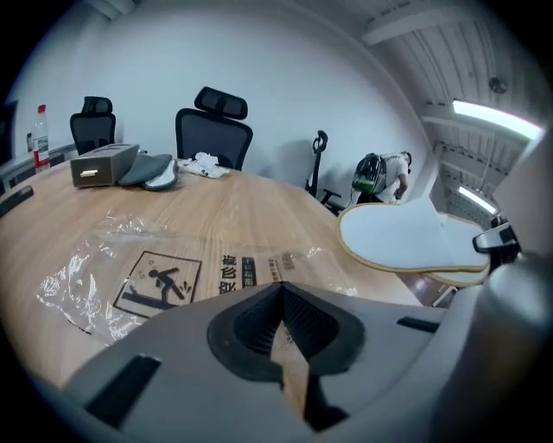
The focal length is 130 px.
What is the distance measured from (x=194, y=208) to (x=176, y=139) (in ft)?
2.44

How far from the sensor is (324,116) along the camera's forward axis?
3.948ft

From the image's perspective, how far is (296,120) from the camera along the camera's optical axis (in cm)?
118.2

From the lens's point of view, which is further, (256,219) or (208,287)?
(256,219)

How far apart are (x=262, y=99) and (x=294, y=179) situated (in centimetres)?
93.8

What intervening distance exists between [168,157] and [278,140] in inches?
46.01

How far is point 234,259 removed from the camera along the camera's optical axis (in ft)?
0.53

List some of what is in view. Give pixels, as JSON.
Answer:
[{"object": "bag", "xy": [160, 281]}]

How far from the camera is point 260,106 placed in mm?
1030

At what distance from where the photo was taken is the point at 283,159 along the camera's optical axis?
1382 mm

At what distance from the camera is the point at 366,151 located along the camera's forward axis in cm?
156.6

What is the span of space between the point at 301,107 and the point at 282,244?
1.52m

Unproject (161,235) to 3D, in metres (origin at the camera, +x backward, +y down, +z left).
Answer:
(-0.142, 0.022, 0.160)

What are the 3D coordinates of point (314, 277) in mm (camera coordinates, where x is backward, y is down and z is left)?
(-180, 85, -52)

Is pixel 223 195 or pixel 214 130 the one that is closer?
pixel 223 195

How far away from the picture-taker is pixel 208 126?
2.252ft

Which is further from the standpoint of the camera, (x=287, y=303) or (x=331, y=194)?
(x=331, y=194)

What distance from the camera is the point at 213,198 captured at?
0.930ft
